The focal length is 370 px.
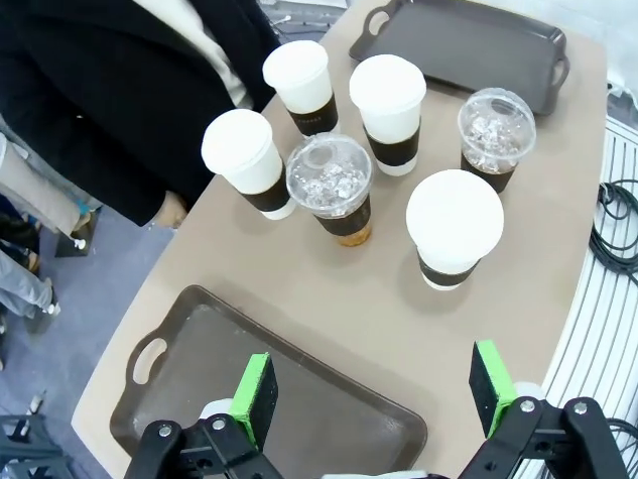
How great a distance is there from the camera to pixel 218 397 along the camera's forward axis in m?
0.459

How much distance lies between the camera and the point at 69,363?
5.231 feet

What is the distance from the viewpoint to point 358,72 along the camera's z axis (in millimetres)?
405

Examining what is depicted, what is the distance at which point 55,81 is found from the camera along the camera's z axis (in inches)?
15.32

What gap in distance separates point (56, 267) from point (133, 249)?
699 mm

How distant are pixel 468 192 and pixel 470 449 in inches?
11.88

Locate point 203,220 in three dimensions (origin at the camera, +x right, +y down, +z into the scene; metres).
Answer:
(-0.193, -0.032, 0.587)

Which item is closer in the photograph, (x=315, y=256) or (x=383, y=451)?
(x=383, y=451)

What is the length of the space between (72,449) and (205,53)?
78.36 inches

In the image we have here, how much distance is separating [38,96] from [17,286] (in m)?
1.776

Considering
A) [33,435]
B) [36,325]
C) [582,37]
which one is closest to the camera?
[582,37]

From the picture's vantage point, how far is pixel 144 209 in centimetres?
60.5

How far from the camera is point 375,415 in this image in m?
0.404

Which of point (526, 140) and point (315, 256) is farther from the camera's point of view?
point (315, 256)

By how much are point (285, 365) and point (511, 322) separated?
0.973ft

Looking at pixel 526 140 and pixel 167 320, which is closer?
pixel 526 140

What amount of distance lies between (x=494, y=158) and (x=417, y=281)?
19.0cm

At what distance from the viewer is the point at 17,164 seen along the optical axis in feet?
4.500

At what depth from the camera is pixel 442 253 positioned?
31.2 cm

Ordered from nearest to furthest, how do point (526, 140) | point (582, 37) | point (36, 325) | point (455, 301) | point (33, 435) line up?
1. point (526, 140)
2. point (455, 301)
3. point (582, 37)
4. point (33, 435)
5. point (36, 325)

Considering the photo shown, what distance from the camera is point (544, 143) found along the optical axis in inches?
19.29

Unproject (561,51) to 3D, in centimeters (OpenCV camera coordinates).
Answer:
(48.0, -37.3, 54.0)

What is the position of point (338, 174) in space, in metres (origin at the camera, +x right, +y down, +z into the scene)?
(0.019, -0.065, 0.366)
